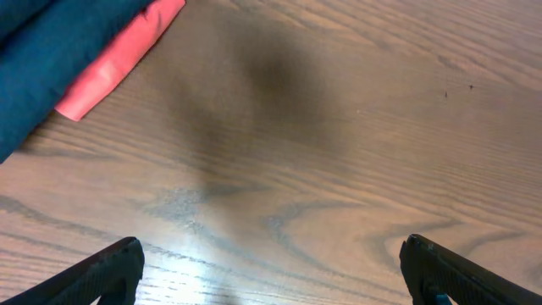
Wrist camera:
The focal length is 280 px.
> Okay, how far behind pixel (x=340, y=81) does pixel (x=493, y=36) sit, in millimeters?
46mm.
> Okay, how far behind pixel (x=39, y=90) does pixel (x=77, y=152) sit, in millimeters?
46mm.
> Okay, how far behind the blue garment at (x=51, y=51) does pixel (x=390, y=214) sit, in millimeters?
93mm.
